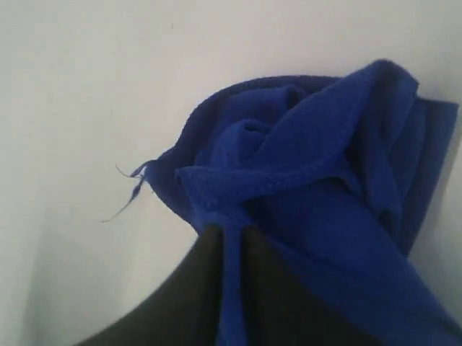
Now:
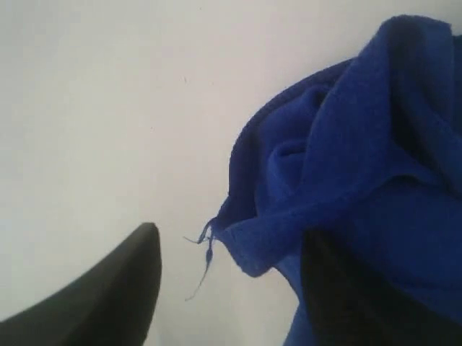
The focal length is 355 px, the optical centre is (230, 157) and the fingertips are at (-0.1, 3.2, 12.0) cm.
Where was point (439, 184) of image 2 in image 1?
[359, 194]
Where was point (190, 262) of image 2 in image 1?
[112, 192]
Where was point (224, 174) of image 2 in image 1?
[179, 125]
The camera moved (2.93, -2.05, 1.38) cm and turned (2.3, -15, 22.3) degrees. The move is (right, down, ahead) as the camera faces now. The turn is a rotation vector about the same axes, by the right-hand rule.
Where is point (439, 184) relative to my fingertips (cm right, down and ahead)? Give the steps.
Match in image 1: (359, 194)
Lens distortion: small
Corrected for the turn = (359, 194) rotated by (-2.3, 15, -22.3) degrees = (485, 135)
Parallax in y = 135 - 184 = -49 px
Pixels from centre = 135 - 157 = -22 px
Depth = (focal length * move down - pixels from centre * move ahead) / parallax = (355 * (-2.05) - (-22) * 1.38) / (-49) = (-727.75 - (-30.36)) / (-49) = -697.39 / (-49) = 14.2 cm
Right of the camera = (x - centre x) * depth / focal length = (439 - 230) * 14.2 / 355 = 8.4 cm
Down from the camera = (y - centre y) * depth / focal length = (184 - 157) * 14.2 / 355 = 1.1 cm
From the fingertips = (right, down, depth) - fingertips = (8.4, 1.1, 14.2) - (-0.1, 3.2, 12.0) = (8.5, -2.1, 2.2) cm
Is that point where the fingertips would close? no
